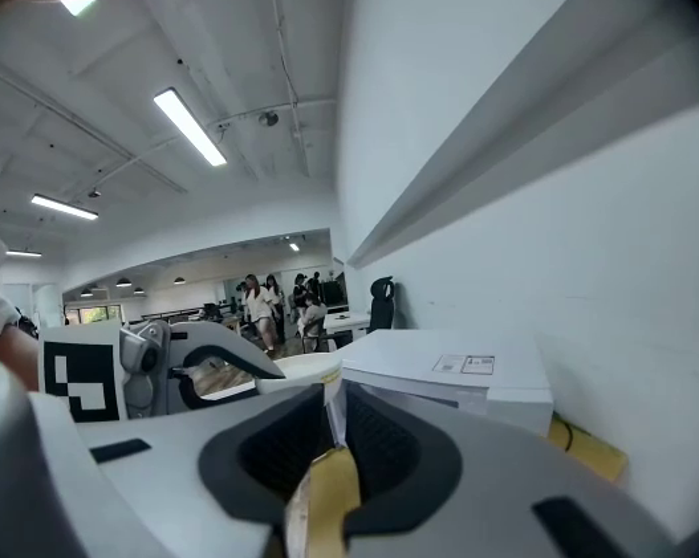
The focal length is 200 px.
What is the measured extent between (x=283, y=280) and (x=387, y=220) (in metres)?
3.853

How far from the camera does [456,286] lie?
0.805 meters

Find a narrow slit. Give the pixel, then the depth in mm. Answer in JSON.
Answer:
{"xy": [329, 447], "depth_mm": 416}

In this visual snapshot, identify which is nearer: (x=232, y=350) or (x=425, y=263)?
(x=232, y=350)

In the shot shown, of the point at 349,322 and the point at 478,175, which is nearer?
the point at 478,175

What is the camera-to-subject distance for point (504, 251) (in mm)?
529

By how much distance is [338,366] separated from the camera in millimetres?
183

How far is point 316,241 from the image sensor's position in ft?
15.780

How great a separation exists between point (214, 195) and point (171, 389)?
4.338 metres

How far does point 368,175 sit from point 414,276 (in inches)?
29.31

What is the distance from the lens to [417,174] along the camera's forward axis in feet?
2.169

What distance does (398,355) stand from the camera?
397 mm

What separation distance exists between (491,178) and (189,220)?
14.813 ft

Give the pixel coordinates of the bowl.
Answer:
(304,367)

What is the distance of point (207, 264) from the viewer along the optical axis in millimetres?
4313

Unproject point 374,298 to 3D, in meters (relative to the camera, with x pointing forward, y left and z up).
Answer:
(1.624, -0.207, -0.162)

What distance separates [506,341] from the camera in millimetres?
329

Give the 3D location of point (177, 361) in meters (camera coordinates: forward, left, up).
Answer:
(0.123, 0.141, -0.067)

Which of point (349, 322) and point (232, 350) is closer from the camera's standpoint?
point (232, 350)
